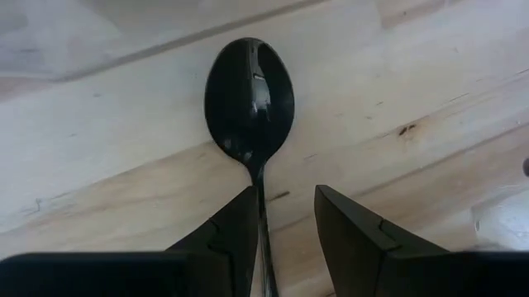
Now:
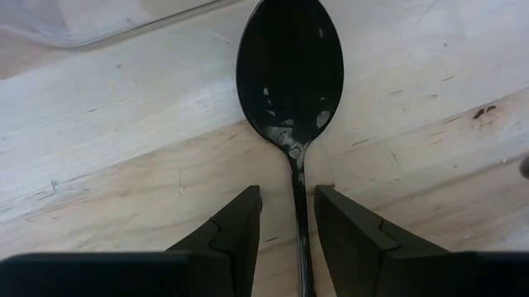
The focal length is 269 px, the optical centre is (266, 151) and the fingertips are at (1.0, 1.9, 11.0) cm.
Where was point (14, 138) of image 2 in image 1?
out of view
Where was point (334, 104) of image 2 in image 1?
[286, 127]
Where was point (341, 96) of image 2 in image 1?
[294, 119]
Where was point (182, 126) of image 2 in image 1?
[155, 147]
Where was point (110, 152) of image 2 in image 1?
[92, 171]
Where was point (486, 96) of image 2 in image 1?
[408, 117]
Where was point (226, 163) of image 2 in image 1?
[196, 178]
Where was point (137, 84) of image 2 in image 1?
[114, 111]
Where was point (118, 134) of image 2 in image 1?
[98, 155]
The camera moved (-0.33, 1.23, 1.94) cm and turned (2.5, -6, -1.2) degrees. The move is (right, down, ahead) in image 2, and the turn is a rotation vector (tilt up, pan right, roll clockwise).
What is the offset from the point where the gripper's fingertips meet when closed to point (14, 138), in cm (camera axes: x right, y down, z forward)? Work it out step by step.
Same point in image 1: out of view, so can't triangulate
Depth ≈ 10.2 cm
Right of the camera = (x - centre x) * depth / focal length = (14 - 266) * 10.2 / 269 = -9.6 cm
Down from the camera = (y - centre y) * depth / focal length = (138 - 151) * 10.2 / 269 = -0.5 cm
From the fingertips = (right, down, depth) - fingertips = (-9.6, -0.5, 10.2) - (1.0, 1.9, 11.0) = (-10.6, -2.4, -0.8) cm
Between the fingers? no
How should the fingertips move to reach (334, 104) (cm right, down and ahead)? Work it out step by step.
Same point in image 1: (286, 127)
Lens distortion: small
With the camera's turn undone = (286, 127) rotated by (-2.5, 6, 1.2) degrees = (315, 139)
Disparity in y = 139 - 104 = 35 px
Pixels from centre = 139 - 151 = -12 px
Depth = (focal length * move down - pixels from centre * move ahead) / disparity = (269 * 1.23 - (-12) * 1.94) / 35 = (330.87 - (-23.28)) / 35 = 354.15 / 35 = 10.1 cm
Right of the camera = (x - centre x) * depth / focal length = (334 - 266) * 10.1 / 269 = 2.6 cm
Down from the camera = (y - centre y) * depth / focal length = (104 - 151) * 10.1 / 269 = -1.8 cm
From the fingertips = (right, down, depth) - fingertips = (2.6, -1.8, 10.1) - (1.0, 1.9, 11.0) = (1.6, -3.7, -0.9) cm
Between the fingers? no
